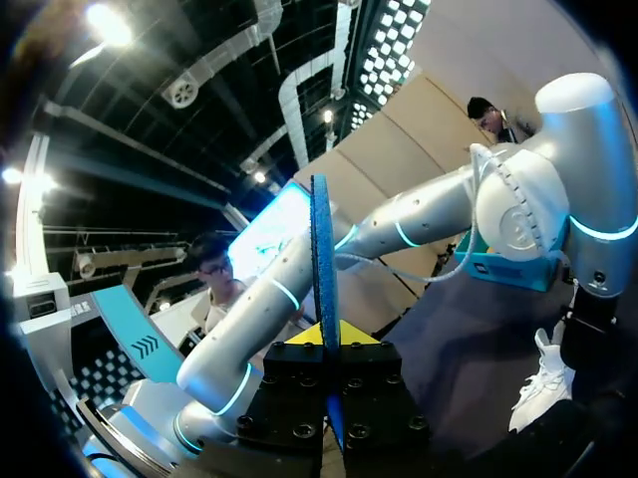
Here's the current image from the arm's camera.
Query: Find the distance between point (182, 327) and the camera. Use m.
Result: It's 2.177 metres away.
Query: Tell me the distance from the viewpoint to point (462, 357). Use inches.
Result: It's about 18.3 inches away.
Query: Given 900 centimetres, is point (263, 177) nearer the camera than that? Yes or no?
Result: Yes
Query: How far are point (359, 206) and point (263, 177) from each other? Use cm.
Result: Somewhere around 496.9 centimetres.
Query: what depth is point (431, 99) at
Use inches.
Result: I'd estimate 77.2 inches.
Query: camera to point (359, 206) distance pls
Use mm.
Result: That's 2082 millimetres.
